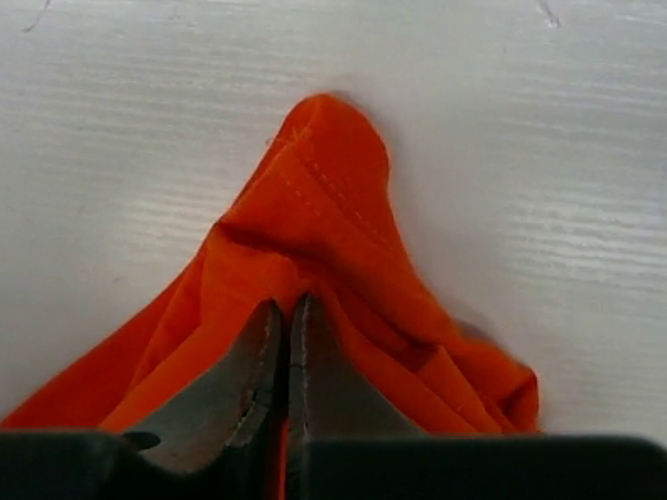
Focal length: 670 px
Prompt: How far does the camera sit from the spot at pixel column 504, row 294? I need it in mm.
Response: About 178 mm.

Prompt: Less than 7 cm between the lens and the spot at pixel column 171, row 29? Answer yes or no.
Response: no

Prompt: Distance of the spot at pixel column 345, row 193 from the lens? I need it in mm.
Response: Depth: 161 mm.

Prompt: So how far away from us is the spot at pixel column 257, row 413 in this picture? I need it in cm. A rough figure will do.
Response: It's about 9 cm away.

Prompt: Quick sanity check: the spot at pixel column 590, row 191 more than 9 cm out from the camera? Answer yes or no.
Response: yes

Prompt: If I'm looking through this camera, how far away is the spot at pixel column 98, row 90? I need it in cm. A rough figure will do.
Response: It's 17 cm away.

